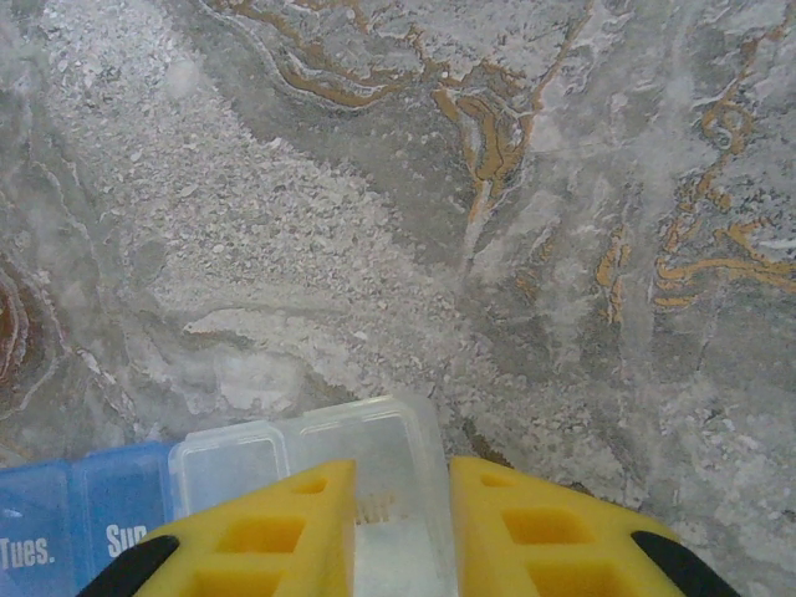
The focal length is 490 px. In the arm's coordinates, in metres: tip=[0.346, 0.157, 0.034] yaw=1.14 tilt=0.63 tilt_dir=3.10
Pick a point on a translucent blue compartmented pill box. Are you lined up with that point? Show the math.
Translucent blue compartmented pill box: pixel (70, 515)
Spot straight below the gripper: (428, 462)
Offset right in the picture ≈ -0.082 m
Offset up in the picture ≈ -0.011 m
Picture right, in the arm's axes = (cos(yaw), sin(yaw)) = (cos(1.14), sin(1.14)) = (0.418, 0.909)
Picture up, in the arm's axes = (-sin(yaw), cos(yaw)) = (-0.909, 0.418)
Move = offset right · picture right + offset up · picture up = -0.082 · (0.418, 0.909) + (-0.011) · (-0.909, 0.418) = (-0.024, -0.079) m
New position = tip + move = (0.346, 0.157) + (-0.024, -0.079) = (0.322, 0.078) m
Length of the move = √((-0.024)² + (-0.079)²) = 0.083 m
Lined up (within 0.02 m)? 0.083 ≥ 0.02, so no
